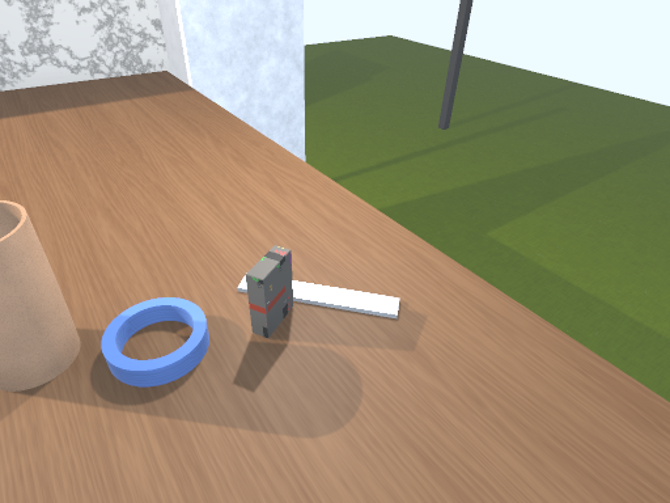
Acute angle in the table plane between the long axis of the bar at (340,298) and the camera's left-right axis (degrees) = 12
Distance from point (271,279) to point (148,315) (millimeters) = 151
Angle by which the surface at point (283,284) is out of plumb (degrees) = 0
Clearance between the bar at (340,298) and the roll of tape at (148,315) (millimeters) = 61
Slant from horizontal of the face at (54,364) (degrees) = 87
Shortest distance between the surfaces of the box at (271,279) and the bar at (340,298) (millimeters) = 5
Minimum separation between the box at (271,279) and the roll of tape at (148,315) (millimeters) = 46
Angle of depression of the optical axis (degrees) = 36
